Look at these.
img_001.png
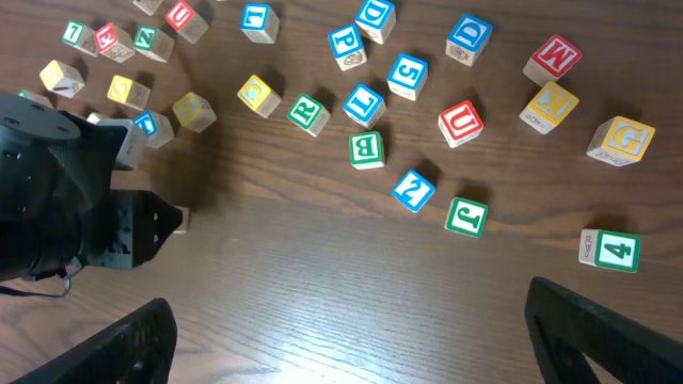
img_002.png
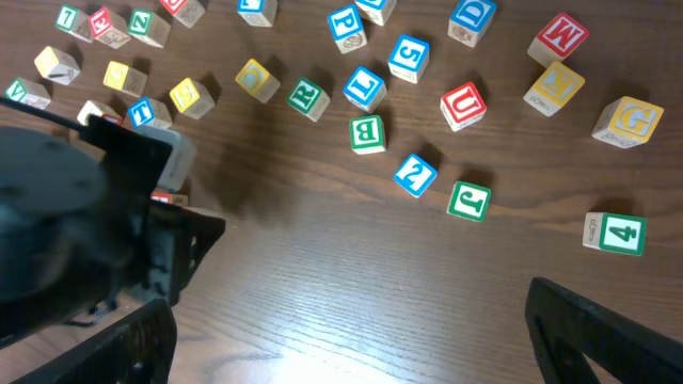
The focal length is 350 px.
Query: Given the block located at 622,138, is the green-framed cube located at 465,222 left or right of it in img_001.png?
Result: left
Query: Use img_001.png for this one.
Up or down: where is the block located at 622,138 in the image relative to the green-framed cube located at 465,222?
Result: up
